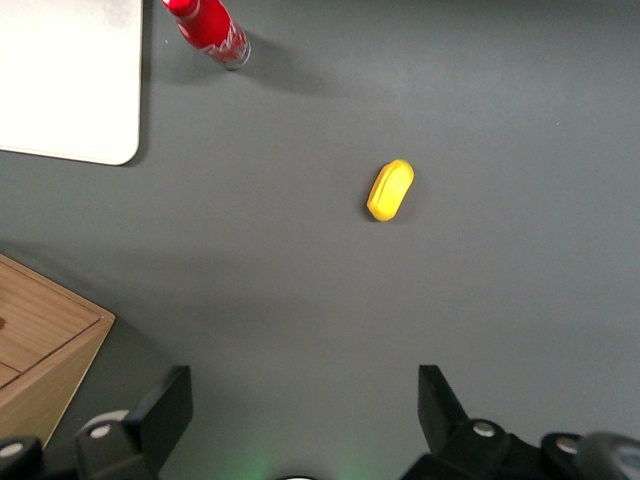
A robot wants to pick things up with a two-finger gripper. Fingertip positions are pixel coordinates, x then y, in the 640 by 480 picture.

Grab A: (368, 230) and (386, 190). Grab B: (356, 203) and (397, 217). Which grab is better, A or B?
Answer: B

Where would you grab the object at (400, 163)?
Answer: [[360, 173], [412, 202]]

